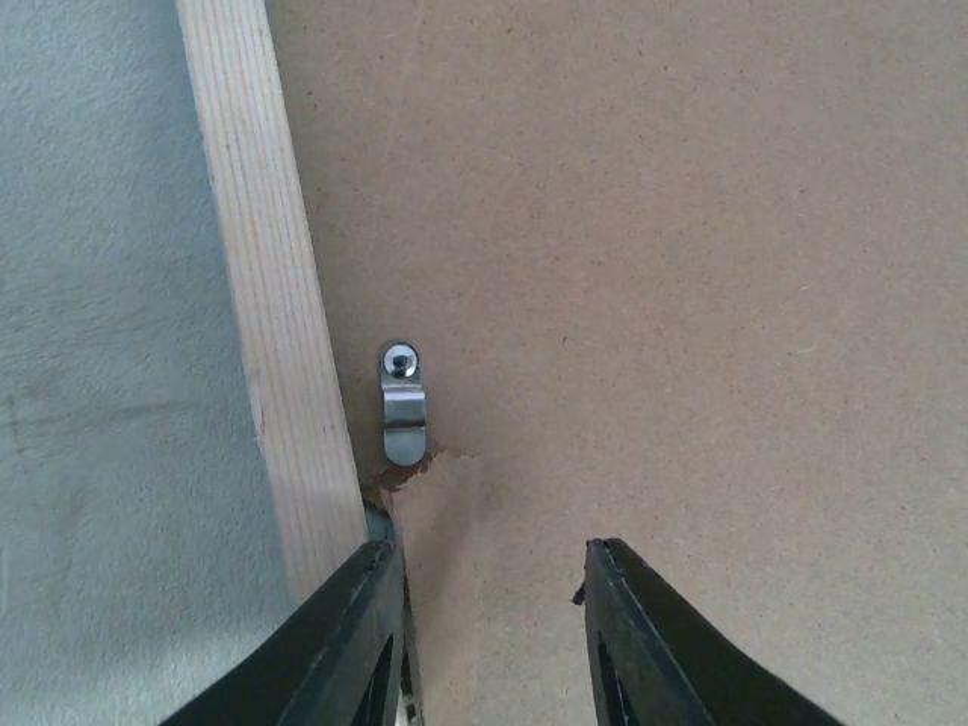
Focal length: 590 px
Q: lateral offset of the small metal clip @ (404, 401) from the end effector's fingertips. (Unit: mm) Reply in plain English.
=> I need to move sideways to line up with the small metal clip @ (404, 401), and the move is 18 mm left.
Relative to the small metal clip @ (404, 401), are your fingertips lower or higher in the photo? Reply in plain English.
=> In the photo, the fingertips appear lower than the small metal clip @ (404, 401).
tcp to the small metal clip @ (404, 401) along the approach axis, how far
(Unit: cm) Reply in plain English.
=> The fingertips would draw even with the small metal clip @ (404, 401) after a forward move of 3.2 cm.
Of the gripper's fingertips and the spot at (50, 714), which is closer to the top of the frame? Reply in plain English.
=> The gripper's fingertips are nearer the top of the frame than the spot at (50, 714).
